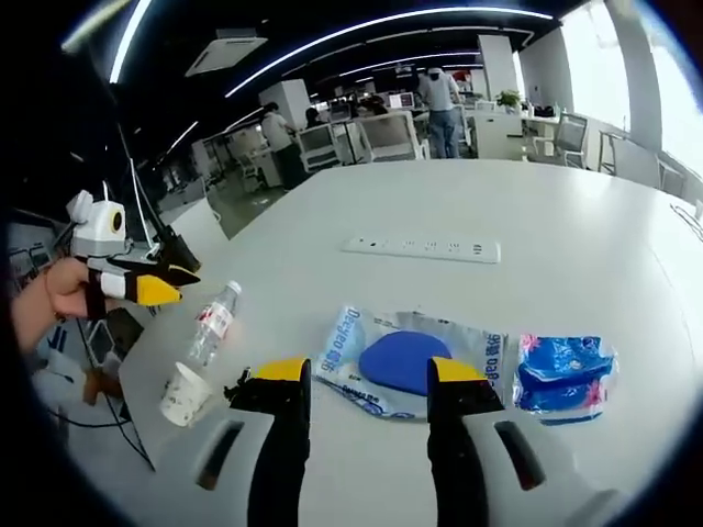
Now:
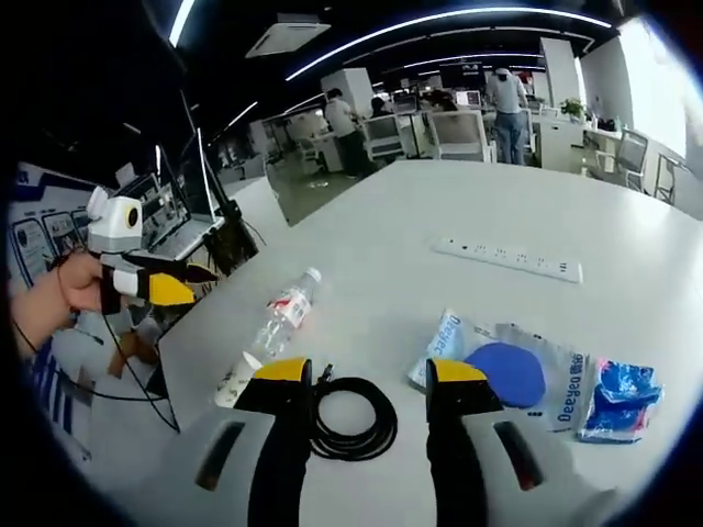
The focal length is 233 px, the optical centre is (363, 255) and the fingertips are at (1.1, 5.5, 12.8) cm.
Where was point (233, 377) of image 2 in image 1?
[170, 384]
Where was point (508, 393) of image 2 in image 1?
[411, 381]
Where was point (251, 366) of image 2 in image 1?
[183, 375]
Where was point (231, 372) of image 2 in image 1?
[169, 380]
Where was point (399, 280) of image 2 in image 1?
[309, 283]
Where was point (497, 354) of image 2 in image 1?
[399, 342]
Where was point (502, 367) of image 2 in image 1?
[404, 355]
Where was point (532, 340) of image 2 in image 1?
[437, 326]
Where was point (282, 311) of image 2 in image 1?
[207, 323]
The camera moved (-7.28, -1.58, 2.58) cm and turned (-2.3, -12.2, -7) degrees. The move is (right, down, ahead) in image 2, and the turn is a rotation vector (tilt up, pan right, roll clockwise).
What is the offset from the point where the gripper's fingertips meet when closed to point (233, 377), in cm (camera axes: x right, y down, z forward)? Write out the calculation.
In image 1: (170, 384)
Lens distortion: too large to triangulate
Depth by eye ≈ 23.0 cm
Right of the camera ≈ -16.4 cm
Down from the camera ≈ 15.4 cm
From the fingertips = (right, down, depth) - fingertips = (-16.4, 15.4, 23.0) - (1.1, 5.5, 12.8) = (-17.5, 9.9, 10.2) cm
Between the fingers? no
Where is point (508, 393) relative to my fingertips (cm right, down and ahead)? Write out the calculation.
In image 1: (411, 381)
Lens distortion: too large to triangulate
Depth by eye ≈ 17.8 cm
Right of the camera ≈ 15.4 cm
Down from the camera ≈ 14.7 cm
From the fingertips = (right, down, depth) - fingertips = (15.4, 14.7, 17.8) - (1.1, 5.5, 12.8) = (14.3, 9.2, 5.0) cm
Between the fingers? no
